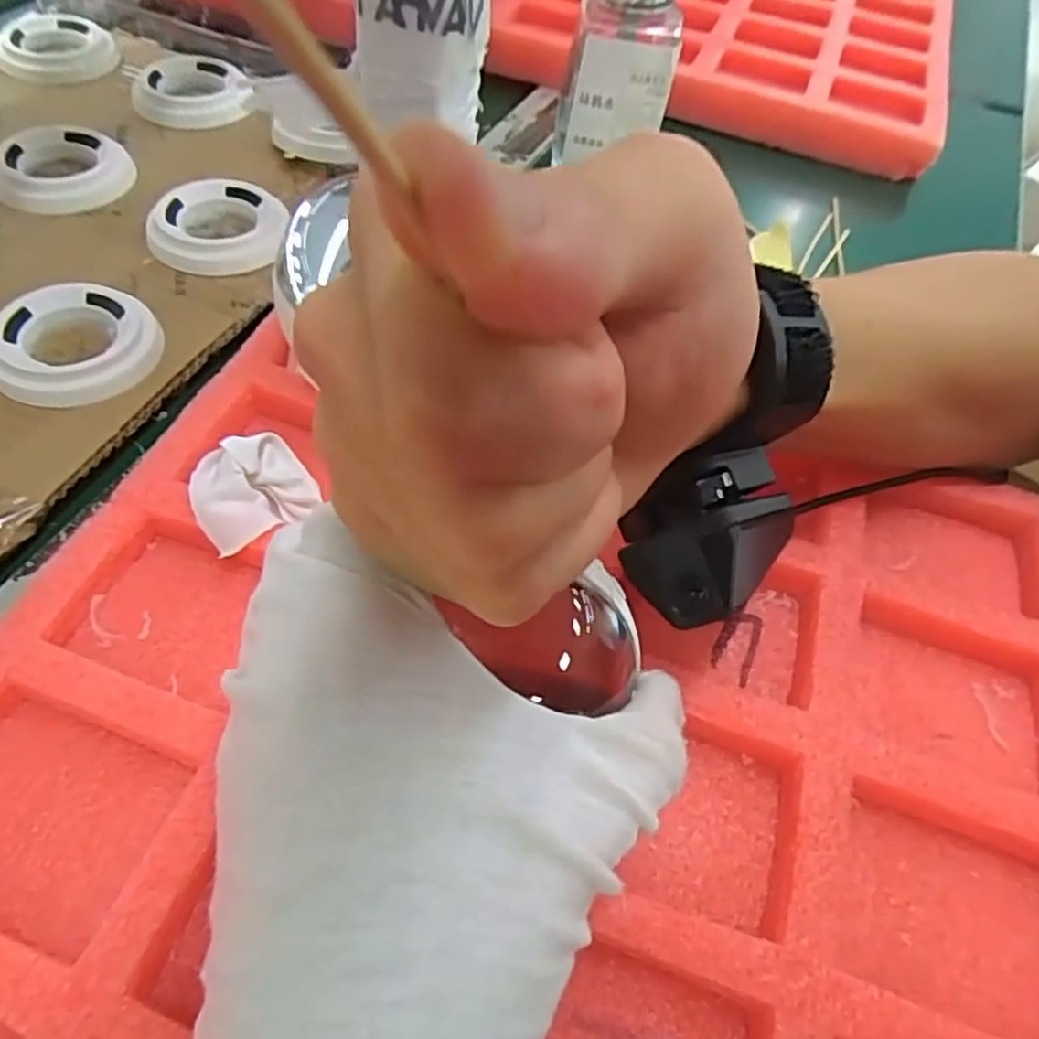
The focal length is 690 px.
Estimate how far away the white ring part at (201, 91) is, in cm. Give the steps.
Opposite edges: (132, 85), (255, 102)
Actual size ≈ 7.6 cm
Size in the image = √((255 − 132)² + (102 − 85)²) = 124 px
Distance = focal length × actual size / size in the image = 690 × 7.6 / 124 = 42.3 cm
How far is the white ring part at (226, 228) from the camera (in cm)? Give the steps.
Opposite edges: (145, 228), (286, 228)
Actual size ≈ 7.1 cm
Size in the image = 286 − 145 = 141 px
Distance = focal length × actual size / size in the image = 690 × 7.1 / 141 = 34.7 cm
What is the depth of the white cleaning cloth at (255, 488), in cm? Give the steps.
Opposite edges: (194, 517), (300, 461)
Actual size ≈ 4.1 cm
Size in the image = √((300 − 194)² + (517 − 461)²) = 120 px
Distance = focal length × actual size / size in the image = 690 × 4.1 / 120 = 23.6 cm
